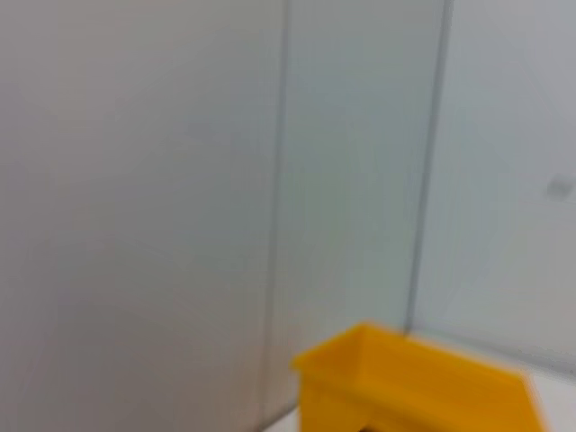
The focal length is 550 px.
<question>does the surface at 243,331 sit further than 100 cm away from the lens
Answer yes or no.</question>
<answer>no</answer>
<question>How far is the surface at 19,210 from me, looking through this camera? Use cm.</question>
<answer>36.5 cm</answer>
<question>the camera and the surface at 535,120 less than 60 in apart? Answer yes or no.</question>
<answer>yes</answer>
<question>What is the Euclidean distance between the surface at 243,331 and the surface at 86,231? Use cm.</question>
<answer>23.1 cm</answer>
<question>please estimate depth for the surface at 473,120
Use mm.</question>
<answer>838 mm</answer>
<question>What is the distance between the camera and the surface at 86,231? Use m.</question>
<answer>0.411 m</answer>
